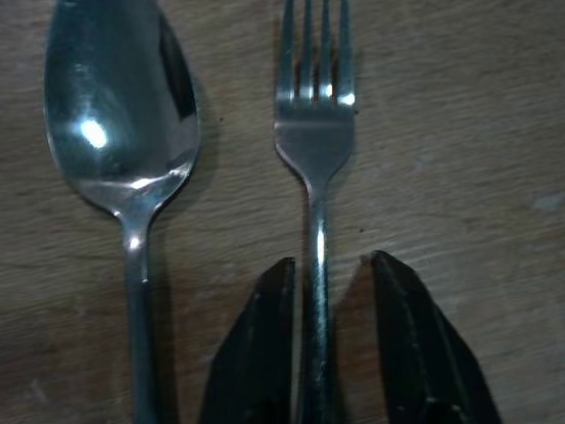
From the camera, how far is the steel fork at (x=316, y=125) in inches? Round it. Not visible? Then just say "missing". approx. 4 inches
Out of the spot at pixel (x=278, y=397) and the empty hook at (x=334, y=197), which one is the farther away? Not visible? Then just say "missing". missing
Distance between the spot at pixel (x=529, y=335) and the steel spoon at (x=122, y=103) please
(in inches) Round it. Not visible? Then just say "missing". approx. 5 inches
